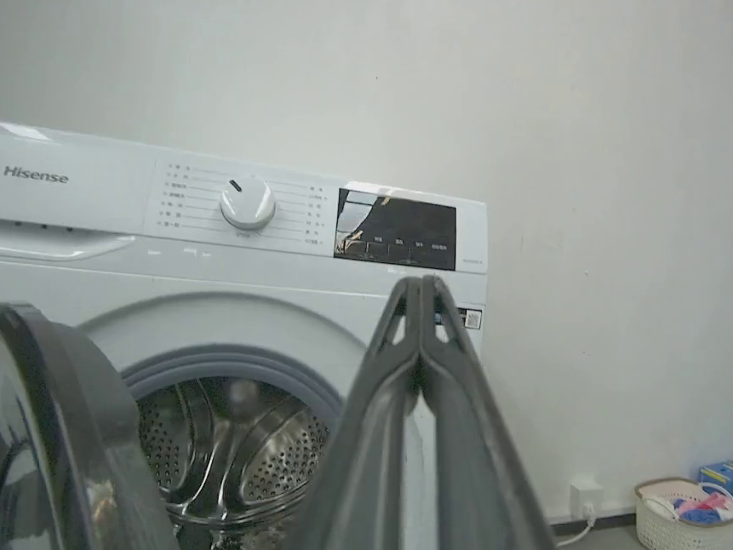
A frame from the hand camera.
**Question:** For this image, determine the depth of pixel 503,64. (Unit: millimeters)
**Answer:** around 1065 mm

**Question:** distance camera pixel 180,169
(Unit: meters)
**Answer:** around 0.472 m

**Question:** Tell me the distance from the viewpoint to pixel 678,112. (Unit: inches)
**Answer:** around 44.1 in

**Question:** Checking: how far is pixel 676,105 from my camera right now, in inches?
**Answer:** around 43.9 in

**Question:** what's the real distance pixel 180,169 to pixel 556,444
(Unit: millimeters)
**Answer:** around 1201 mm

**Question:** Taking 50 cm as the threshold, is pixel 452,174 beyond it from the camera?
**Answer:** yes

